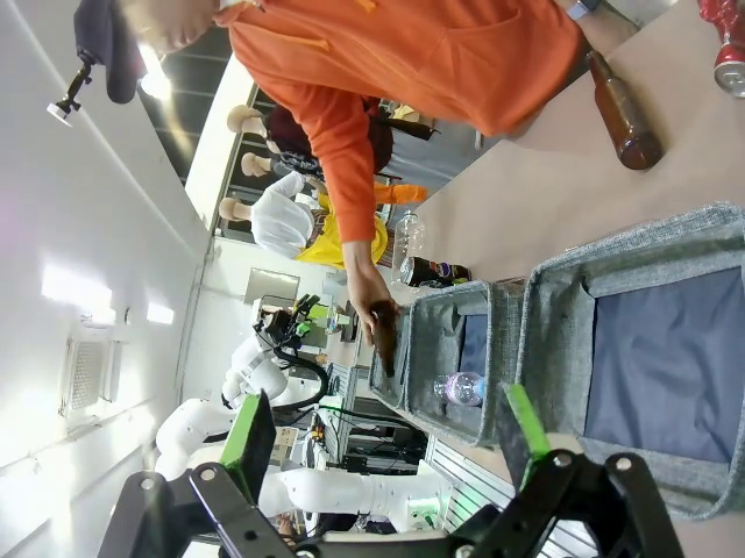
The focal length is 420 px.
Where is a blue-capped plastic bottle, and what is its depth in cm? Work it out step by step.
Position in the image: (461, 388)
Edges: (459, 372), (459, 405)
Size in the image = 405 - 372 = 33 px
Real size ≈ 5.3 cm
Distance from the camera = focal length × real size / size in the image = 420 × 5.3 / 33 = 67.5 cm
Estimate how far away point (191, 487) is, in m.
0.094
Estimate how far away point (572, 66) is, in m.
0.573
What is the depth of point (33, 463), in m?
1.732
